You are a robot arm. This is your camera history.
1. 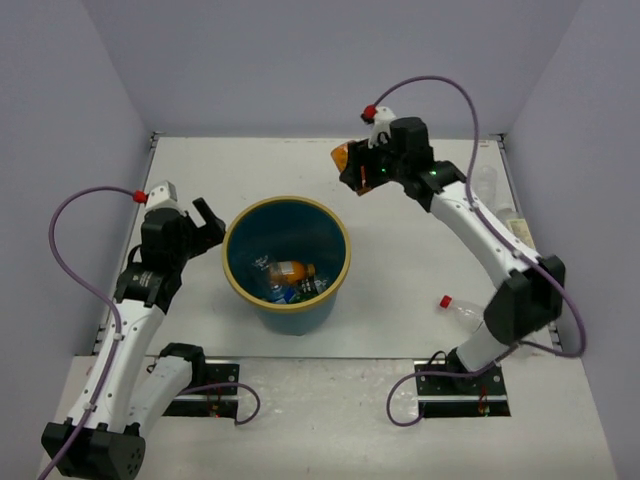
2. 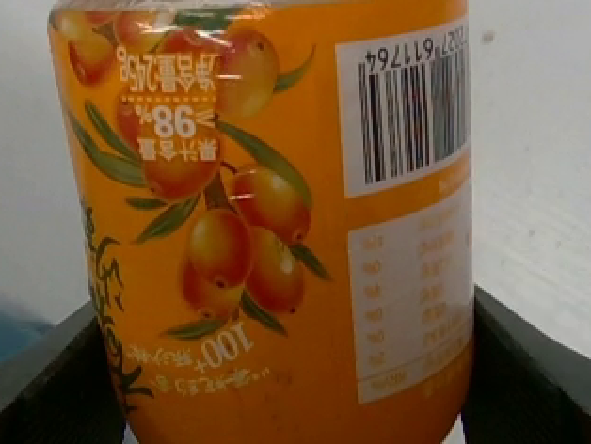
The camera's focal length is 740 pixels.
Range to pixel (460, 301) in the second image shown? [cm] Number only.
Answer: 10.8
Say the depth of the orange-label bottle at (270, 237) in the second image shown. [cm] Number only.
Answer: 9.0
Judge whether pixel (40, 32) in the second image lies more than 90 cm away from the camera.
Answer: No.
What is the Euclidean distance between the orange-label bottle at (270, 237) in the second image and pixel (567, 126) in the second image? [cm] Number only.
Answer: 31.3
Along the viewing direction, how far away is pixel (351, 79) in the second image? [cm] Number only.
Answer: 8.6
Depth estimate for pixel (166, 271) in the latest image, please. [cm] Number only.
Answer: 9.4
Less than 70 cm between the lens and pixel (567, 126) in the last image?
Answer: Yes.
